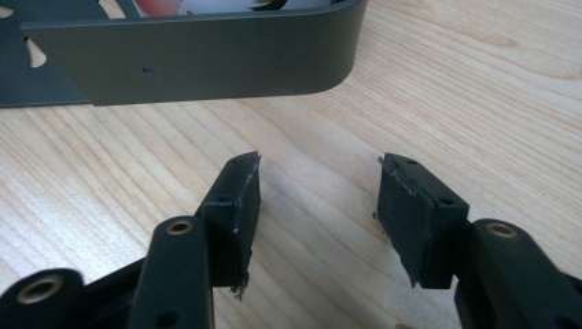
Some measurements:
Operator: Can you tell if the point at (155, 54) is closer to the camera than the point at (551, 82)?
Robot: yes
Operator: Can you tell if the point at (277, 272) is closer to the camera than the point at (217, 145)?
Robot: yes
Operator: How far does the point at (317, 198) lie from the point of view of this shot? Report lengths in cm. Digits only.
Robot: 11.3
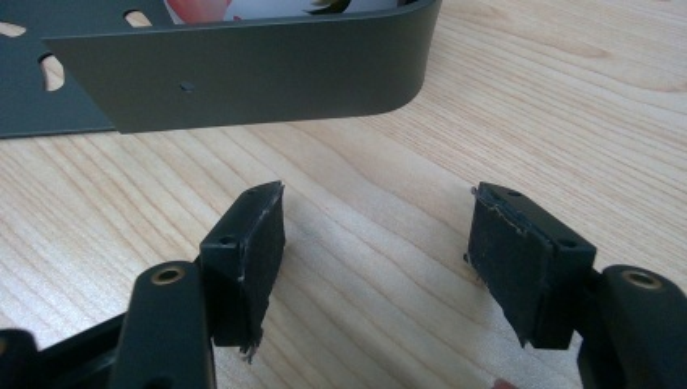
Operator: Can you tell if the point at (117, 273) is closer to the camera than the point at (499, 148)?
Robot: yes
Operator: Can you tell if the point at (332, 323) is closer to the camera than the point at (460, 54)?
Robot: yes
Operator: How far does the point at (470, 148) lie from the point of view of this shot? Report lengths in cm. Digits only.
Robot: 12.8
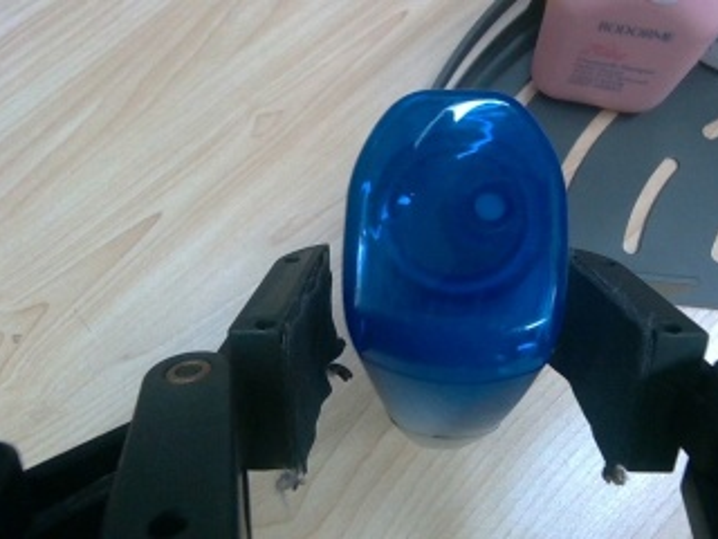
Operator: Can you tell if the point at (658, 167) is closer to the camera than the point at (5, 61)?
Robot: yes
Operator: How far does the point at (317, 138) lie from the point of view of this shot? Report lengths in cm. Digits only.
Robot: 26.4
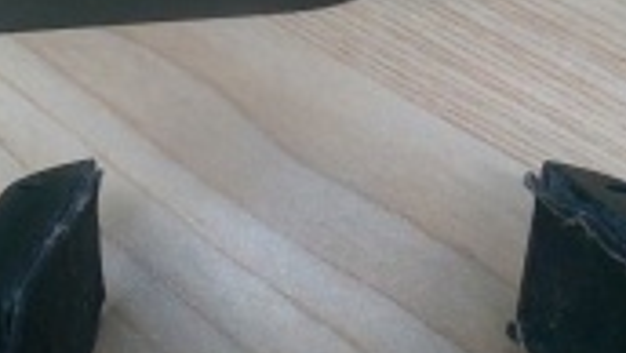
Operator: Can you tell if the point at (41, 282) is closer to the camera than the point at (329, 245)?
Robot: yes
Operator: How far does the point at (27, 121) lie from the point of view of this shot? Report lengths in cm. Digits only.
Robot: 12.1
